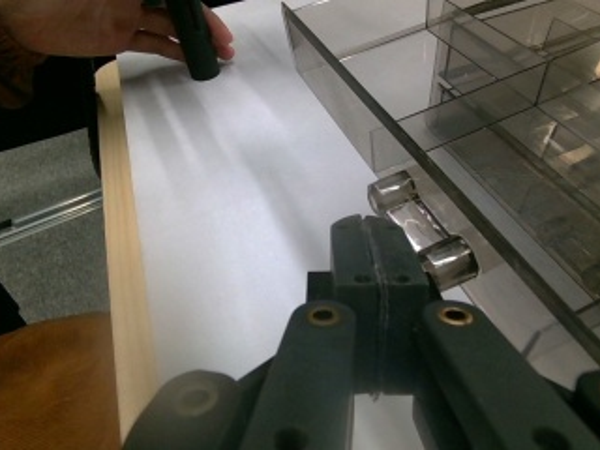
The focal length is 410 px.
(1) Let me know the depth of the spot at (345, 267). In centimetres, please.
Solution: approximately 8.4 cm
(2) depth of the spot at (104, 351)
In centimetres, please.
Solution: approximately 33.2 cm
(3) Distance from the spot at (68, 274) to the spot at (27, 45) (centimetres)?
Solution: approximately 101.5 cm
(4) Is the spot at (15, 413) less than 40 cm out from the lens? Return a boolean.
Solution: true
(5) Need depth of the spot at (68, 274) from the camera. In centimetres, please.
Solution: approximately 116.6 cm
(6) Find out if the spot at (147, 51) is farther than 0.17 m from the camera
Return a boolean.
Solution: true
